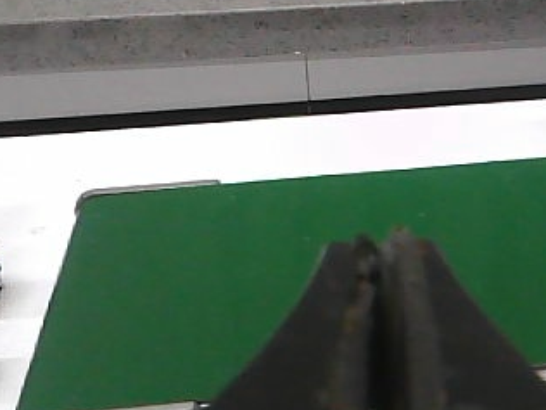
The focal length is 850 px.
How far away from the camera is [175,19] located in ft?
2.021

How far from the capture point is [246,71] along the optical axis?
65.2 cm

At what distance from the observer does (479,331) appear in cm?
8.9

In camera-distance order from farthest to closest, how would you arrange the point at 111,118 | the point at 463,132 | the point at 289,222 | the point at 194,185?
the point at 111,118 → the point at 463,132 → the point at 194,185 → the point at 289,222

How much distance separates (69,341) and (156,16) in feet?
0.929

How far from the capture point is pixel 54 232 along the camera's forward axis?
584mm

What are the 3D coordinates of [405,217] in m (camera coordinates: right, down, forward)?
(0.071, 0.007, 0.454)

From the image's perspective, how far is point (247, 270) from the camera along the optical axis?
17.11 inches

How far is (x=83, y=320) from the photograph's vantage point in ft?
1.376

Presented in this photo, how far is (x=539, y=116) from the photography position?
637 millimetres

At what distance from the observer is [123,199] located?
0.489 m

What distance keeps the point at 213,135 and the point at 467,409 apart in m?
0.589

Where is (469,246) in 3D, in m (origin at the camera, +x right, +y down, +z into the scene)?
(0.100, 0.022, 0.431)

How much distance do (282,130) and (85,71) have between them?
0.500ft

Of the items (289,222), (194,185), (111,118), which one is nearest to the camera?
(289,222)

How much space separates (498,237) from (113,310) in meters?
0.193

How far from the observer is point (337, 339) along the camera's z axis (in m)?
0.089

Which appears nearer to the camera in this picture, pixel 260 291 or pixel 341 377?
pixel 341 377

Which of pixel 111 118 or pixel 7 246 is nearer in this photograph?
pixel 7 246

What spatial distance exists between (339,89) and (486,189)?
0.227 m

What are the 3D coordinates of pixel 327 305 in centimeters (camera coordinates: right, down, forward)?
(0.6, 1.1, 9.8)

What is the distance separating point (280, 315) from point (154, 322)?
5.8 centimetres

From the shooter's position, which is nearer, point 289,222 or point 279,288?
point 279,288
